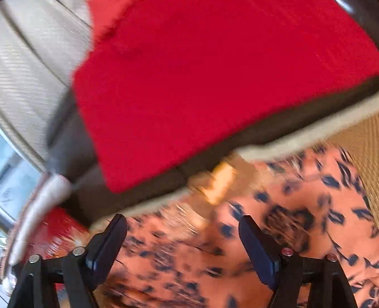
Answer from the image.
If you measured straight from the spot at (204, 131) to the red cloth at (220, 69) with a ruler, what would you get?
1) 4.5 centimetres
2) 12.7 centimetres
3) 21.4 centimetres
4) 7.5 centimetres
2) 12.7 centimetres
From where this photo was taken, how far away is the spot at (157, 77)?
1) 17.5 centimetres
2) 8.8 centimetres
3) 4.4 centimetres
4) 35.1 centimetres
4) 35.1 centimetres
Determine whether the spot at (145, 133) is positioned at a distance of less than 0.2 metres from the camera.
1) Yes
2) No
2) No
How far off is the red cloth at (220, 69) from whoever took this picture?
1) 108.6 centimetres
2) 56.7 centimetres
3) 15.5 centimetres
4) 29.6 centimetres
4) 29.6 centimetres
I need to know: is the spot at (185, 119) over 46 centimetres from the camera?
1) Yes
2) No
2) No
